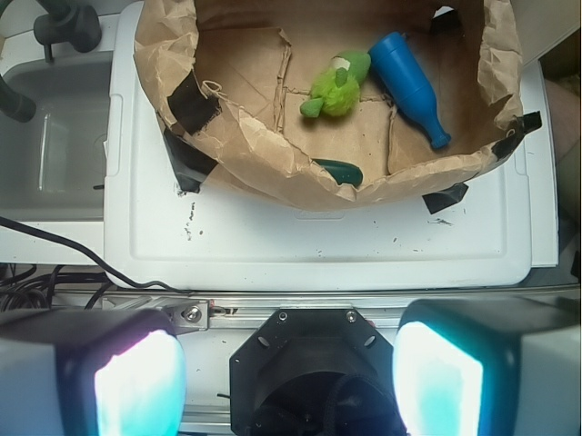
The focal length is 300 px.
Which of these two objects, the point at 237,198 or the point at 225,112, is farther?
the point at 237,198

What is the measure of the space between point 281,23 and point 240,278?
0.825ft

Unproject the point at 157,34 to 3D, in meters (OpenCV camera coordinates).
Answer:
(-0.078, -0.124, 0.189)

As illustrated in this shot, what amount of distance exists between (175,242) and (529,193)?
346 mm

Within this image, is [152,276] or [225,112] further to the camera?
[152,276]

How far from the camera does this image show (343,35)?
0.287m

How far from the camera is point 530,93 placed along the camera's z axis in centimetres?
27.8

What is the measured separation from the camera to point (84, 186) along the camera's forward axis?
30.5 cm

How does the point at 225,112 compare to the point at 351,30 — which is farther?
the point at 351,30

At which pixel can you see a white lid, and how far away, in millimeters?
(309, 236), 278 millimeters

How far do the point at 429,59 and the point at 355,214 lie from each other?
0.564 ft

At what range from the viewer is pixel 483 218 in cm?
27.4

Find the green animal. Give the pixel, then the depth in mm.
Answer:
(338, 86), 254 mm

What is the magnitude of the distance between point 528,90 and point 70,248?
49.1cm

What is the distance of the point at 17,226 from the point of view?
296mm

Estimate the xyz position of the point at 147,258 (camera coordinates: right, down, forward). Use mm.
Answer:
(-123, 34, 284)

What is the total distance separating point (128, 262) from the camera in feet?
0.929

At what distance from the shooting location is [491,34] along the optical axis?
0.594ft

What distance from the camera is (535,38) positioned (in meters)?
0.248
